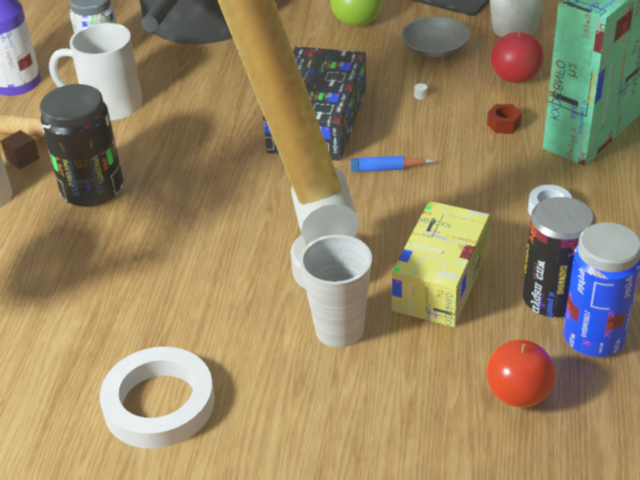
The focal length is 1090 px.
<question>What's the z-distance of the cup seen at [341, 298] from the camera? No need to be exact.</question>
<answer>about 4 feet</answer>
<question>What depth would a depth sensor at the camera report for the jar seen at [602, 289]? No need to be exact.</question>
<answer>about 3 feet</answer>
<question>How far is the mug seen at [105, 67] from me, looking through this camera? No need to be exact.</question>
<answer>about 5 feet</answer>
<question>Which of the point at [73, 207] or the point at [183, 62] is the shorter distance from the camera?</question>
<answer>the point at [73, 207]</answer>
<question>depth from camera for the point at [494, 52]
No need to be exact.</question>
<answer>about 5 feet</answer>
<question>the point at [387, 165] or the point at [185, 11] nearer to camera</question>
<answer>the point at [387, 165]</answer>
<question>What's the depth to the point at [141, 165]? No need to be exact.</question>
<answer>about 5 feet</answer>
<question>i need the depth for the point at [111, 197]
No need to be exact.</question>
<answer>about 4 feet</answer>
